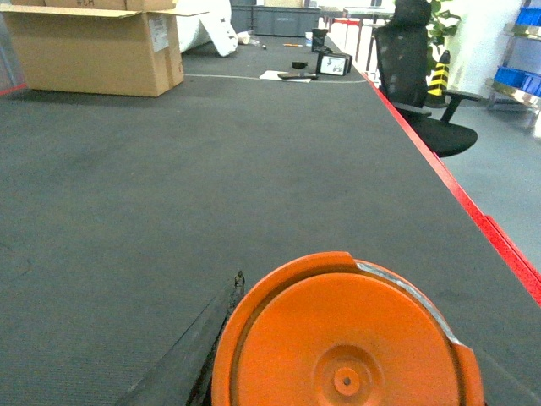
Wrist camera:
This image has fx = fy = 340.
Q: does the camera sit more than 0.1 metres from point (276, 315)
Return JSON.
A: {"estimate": false}
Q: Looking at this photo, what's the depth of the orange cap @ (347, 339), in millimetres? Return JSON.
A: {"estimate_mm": 65}
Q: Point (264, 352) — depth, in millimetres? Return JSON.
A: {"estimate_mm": 65}
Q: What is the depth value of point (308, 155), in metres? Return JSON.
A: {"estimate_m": 0.779}
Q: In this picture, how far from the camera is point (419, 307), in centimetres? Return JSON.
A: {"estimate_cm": 6.9}
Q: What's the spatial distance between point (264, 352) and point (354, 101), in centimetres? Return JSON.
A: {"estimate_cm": 119.2}
